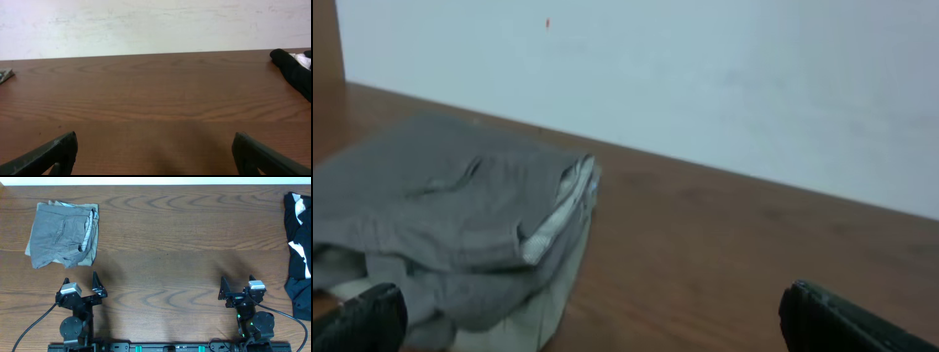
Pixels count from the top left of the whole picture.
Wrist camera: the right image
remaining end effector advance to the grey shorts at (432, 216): 17.6 centimetres
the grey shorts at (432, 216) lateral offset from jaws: left by 12.0 centimetres
